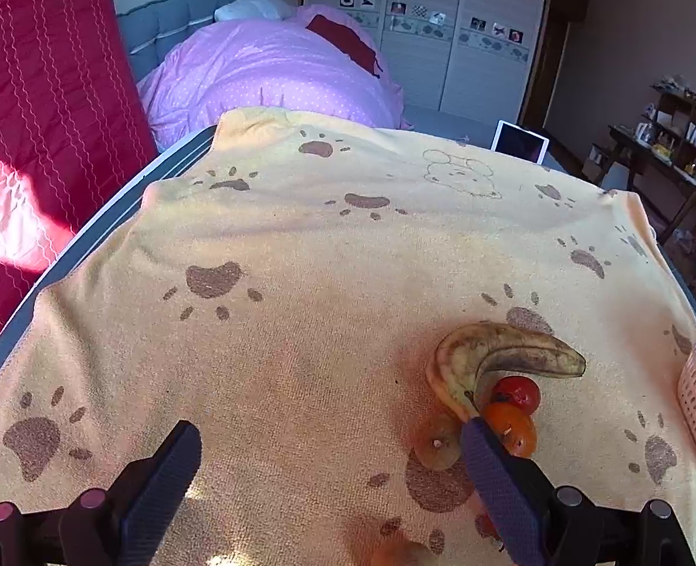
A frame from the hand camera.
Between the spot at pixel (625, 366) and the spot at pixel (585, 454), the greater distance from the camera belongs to the spot at pixel (625, 366).
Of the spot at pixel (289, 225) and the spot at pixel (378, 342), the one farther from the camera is the spot at pixel (289, 225).
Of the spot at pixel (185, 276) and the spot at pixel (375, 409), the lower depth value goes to the spot at pixel (375, 409).
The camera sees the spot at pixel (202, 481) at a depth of 14.5 cm.
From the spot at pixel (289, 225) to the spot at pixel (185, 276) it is 9.5 cm.
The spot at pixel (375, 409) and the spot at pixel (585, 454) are 14.5 cm apart.
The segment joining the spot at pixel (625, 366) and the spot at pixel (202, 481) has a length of 32.1 cm.
